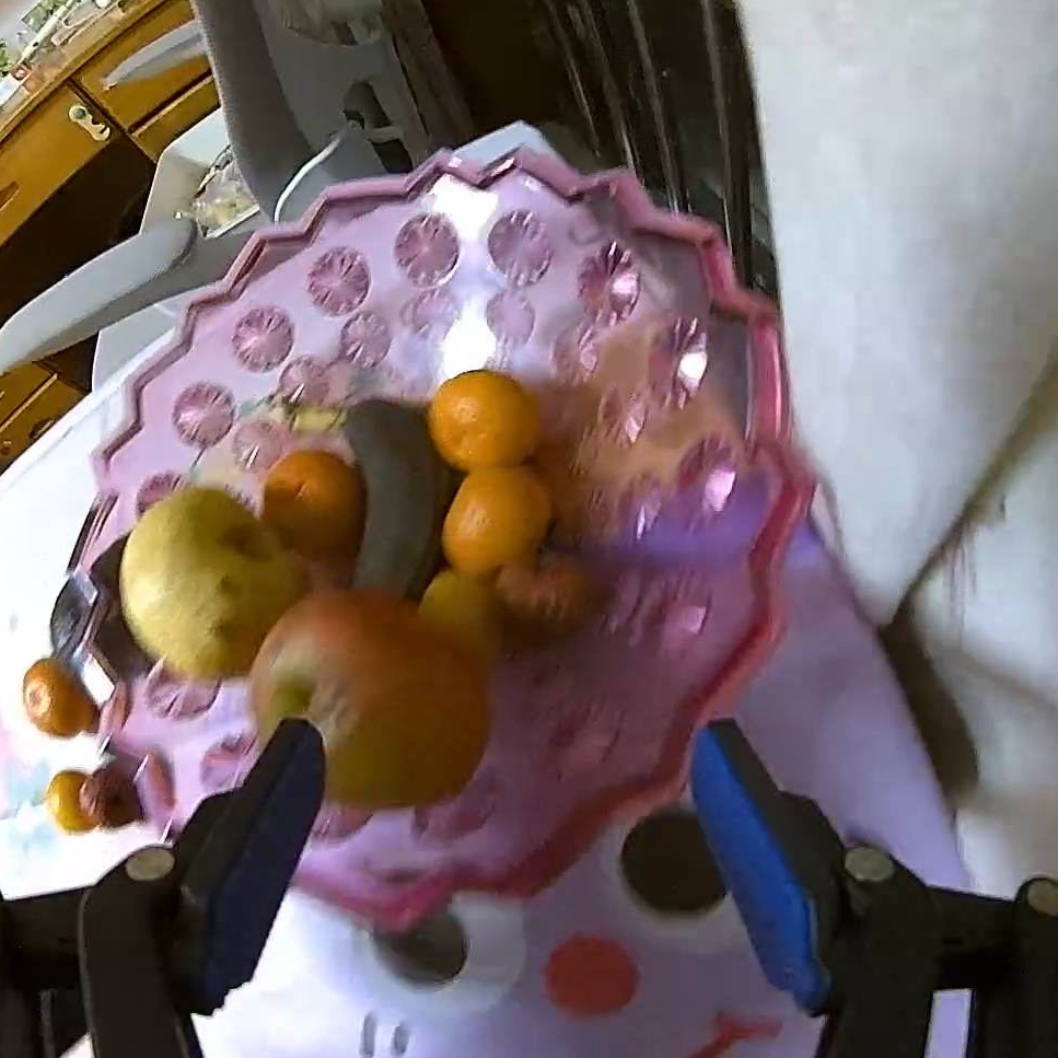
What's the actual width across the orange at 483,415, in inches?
Approximately 1.6 inches.
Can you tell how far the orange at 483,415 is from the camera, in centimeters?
I'd say 23.3 centimeters.
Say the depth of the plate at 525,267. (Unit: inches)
Estimated at 9.8 inches.
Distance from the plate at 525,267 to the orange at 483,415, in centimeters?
~6.9 centimeters
